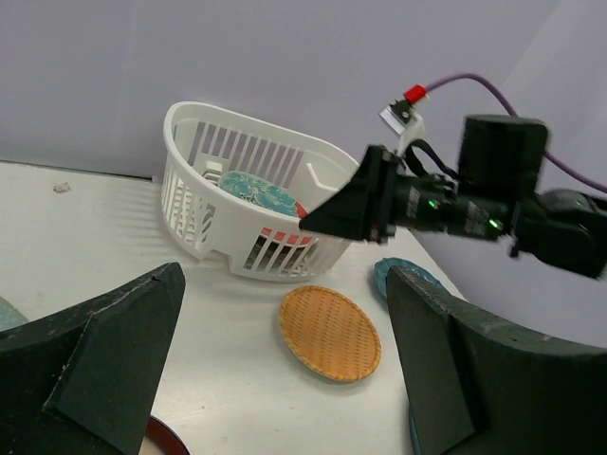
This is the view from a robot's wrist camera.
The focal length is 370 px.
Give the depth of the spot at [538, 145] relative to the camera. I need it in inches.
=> Roughly 12.4 in.
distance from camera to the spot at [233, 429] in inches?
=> Roughly 16.9 in.
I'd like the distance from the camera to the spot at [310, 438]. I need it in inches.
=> Roughly 18.0 in.
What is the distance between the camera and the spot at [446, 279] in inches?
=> Roughly 36.0 in.
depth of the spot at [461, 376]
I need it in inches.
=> Roughly 3.2 in.
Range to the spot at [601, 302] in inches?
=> Roughly 27.8 in.
